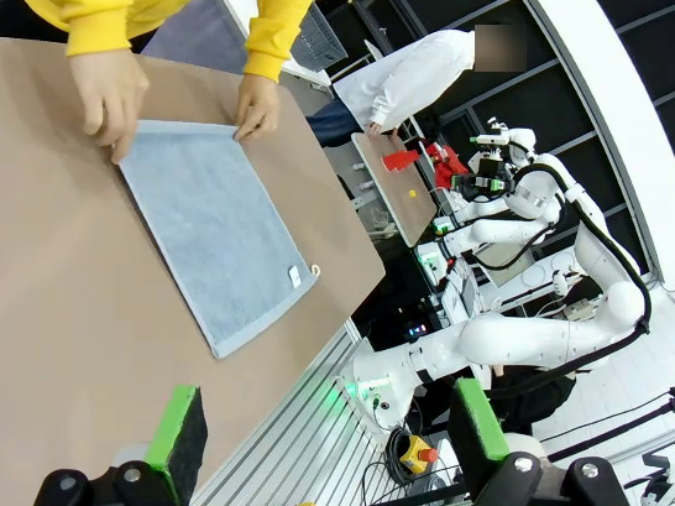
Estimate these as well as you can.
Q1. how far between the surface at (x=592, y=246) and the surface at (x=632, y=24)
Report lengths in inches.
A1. Approximately 113.2 in.

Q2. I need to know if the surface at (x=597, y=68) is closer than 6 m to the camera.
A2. Yes.

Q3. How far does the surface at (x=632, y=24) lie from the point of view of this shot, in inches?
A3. Close to 97.9 in.

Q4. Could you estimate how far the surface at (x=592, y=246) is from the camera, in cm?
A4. Roughly 82.3 cm.

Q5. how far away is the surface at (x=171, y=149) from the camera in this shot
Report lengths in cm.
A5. I'd estimate 63.0 cm.

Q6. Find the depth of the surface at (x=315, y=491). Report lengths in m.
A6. The surface at (x=315, y=491) sits about 0.779 m away.

